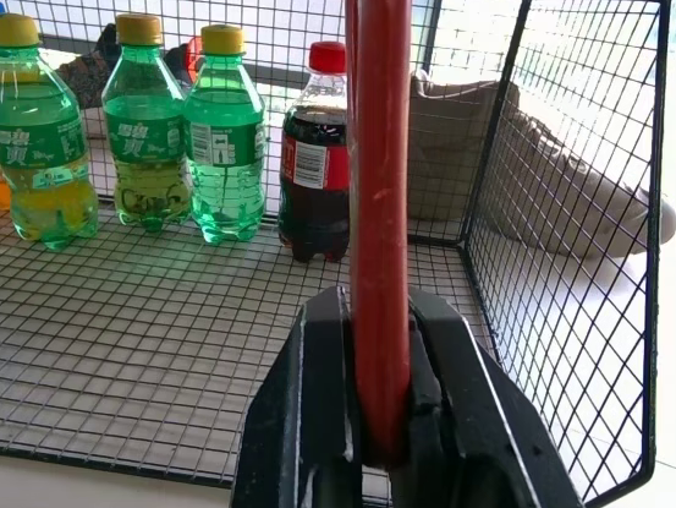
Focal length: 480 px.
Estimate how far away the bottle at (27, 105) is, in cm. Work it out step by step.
Real span ~ 15.7 cm
Edge pixels: (1, 13), (68, 243)
Apparent span = sqrt((68 - 1)**2 + (243 - 13)**2) = 240 px
Depth = focal length * real span / apparent span = 480 * 15.7 / 240 = 31.4 cm
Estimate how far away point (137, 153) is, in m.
0.355
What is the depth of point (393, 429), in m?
0.063
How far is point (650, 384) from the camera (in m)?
0.177
